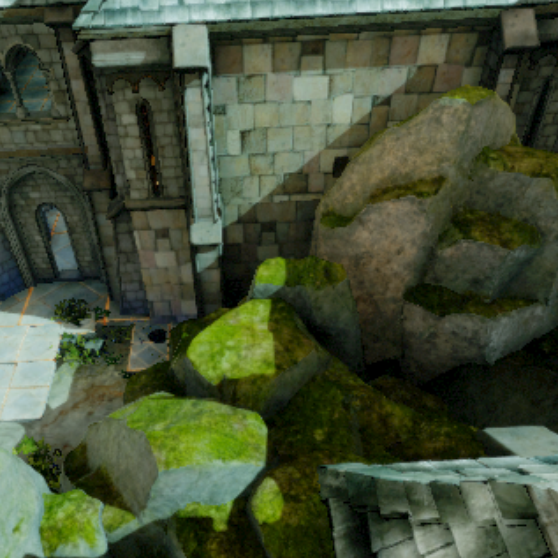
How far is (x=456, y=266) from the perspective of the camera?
12535 millimetres

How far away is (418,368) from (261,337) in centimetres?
438

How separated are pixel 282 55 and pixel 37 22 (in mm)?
6166

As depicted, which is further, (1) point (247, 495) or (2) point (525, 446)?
(1) point (247, 495)

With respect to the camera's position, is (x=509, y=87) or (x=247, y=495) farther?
(x=509, y=87)

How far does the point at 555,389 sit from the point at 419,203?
5.35 m

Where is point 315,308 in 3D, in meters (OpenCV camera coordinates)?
(0.76, 0.71, 12.12)

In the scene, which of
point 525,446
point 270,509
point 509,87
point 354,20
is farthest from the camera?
point 509,87

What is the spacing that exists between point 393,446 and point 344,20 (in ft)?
29.1

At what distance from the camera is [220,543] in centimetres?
840

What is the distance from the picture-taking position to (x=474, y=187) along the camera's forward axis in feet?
41.3

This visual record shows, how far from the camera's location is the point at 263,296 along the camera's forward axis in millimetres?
12347

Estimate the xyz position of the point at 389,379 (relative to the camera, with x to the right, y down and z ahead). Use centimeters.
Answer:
(255, 241, 1310)

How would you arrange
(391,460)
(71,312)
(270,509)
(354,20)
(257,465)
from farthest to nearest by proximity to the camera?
(71,312), (354,20), (391,460), (257,465), (270,509)

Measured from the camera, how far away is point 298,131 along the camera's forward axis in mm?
14489

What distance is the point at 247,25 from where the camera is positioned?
12.7 meters

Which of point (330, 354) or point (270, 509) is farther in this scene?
point (330, 354)

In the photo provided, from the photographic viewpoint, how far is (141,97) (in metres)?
13.6

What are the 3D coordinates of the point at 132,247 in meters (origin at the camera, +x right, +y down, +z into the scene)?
(-4.30, -0.83, 16.47)

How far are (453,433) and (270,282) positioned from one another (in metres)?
4.80

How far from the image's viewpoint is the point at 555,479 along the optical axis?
418 centimetres

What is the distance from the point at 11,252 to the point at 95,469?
10.5 m

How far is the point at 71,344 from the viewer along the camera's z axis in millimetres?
16834
